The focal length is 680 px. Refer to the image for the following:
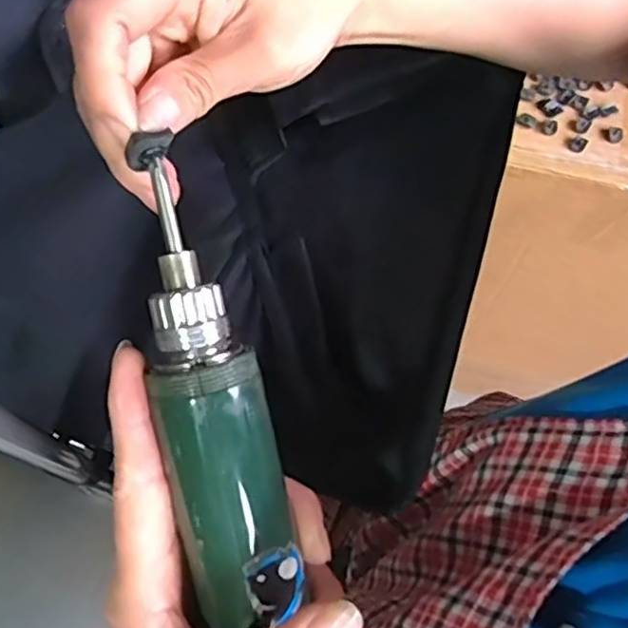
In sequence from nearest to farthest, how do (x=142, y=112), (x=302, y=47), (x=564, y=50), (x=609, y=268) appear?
(x=142, y=112)
(x=302, y=47)
(x=564, y=50)
(x=609, y=268)

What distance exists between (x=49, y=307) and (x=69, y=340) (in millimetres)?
23

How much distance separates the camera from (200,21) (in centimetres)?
23.7

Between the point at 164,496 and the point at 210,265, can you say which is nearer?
the point at 164,496

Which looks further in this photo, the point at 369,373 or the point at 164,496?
the point at 369,373

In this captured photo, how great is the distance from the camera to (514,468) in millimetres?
291

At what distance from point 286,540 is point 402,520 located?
0.157 m

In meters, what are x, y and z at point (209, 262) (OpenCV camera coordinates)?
(-0.058, -0.028, 0.372)

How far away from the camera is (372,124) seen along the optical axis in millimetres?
418

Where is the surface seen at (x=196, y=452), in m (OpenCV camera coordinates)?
(-0.040, 0.046, 0.226)

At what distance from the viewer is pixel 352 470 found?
0.340 meters

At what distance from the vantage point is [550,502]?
0.269 meters

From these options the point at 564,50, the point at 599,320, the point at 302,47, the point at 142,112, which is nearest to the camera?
the point at 142,112

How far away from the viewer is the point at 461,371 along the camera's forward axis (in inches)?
51.08

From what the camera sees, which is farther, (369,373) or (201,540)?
(369,373)

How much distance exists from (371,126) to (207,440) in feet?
0.848

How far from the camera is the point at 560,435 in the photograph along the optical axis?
28.4 centimetres

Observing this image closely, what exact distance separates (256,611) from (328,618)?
0.037 metres

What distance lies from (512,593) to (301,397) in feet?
0.459

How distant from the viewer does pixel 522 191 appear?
2.509 ft

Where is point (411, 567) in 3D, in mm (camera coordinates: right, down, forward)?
(45, 118, 321)

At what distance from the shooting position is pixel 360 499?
13.36 inches

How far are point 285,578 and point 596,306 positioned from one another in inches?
32.99
